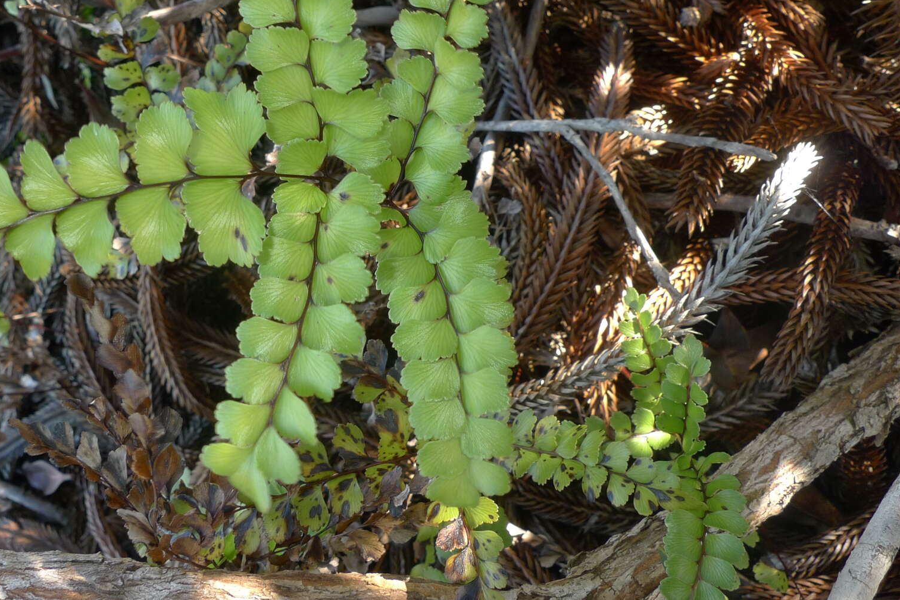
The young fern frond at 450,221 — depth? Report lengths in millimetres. Seen from the camera, the young fern frond at 450,221 lies at a depth of 212 mm.
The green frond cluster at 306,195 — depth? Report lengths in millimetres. Seen from the camera, the green frond cluster at 306,195 lies at a depth of 211 mm.
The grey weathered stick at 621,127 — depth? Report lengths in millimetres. Seen from the camera, the grey weathered stick at 621,127 lies at a depth of 265 mm.
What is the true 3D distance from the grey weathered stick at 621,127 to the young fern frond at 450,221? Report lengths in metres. The distance separating the grey weathered stick at 621,127 and the young fern frond at 450,221 is roughly 0.083 m.
